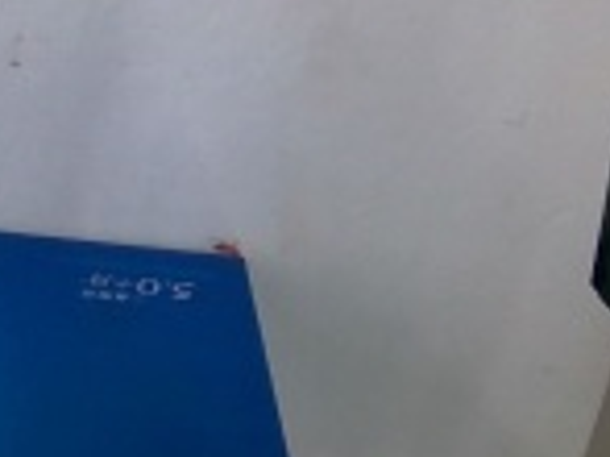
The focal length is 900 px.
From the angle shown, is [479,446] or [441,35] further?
[479,446]

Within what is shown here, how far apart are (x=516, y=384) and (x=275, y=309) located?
96 mm

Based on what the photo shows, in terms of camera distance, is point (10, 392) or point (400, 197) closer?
point (10, 392)

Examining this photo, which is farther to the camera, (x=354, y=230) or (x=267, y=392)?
(x=354, y=230)

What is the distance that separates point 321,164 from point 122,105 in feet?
0.223

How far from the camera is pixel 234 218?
30.2 centimetres

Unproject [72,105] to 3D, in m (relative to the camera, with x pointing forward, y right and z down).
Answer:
(0.275, -0.073, -0.038)

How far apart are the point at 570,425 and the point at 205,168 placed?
0.573 feet

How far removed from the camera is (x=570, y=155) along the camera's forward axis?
31.4 cm

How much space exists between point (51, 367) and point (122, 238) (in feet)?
0.255

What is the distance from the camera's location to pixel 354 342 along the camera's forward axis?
0.331m

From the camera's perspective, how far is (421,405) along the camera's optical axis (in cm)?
34.8

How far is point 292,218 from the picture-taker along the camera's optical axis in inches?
12.03

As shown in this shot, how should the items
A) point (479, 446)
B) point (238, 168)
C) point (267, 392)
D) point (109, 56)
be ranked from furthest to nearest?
point (479, 446) → point (238, 168) → point (109, 56) → point (267, 392)

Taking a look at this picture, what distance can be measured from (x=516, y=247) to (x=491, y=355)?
0.142ft

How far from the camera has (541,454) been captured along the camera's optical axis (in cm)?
36.7

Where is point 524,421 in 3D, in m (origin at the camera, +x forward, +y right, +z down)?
(0.358, 0.080, 0.071)

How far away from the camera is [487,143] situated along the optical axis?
306 millimetres

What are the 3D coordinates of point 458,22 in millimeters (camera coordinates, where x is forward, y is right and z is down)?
(286, 48, -65)

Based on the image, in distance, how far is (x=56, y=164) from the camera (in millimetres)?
283

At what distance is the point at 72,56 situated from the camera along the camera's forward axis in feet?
0.881

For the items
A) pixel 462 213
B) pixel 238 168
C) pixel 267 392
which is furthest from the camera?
pixel 462 213

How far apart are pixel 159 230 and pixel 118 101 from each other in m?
0.047
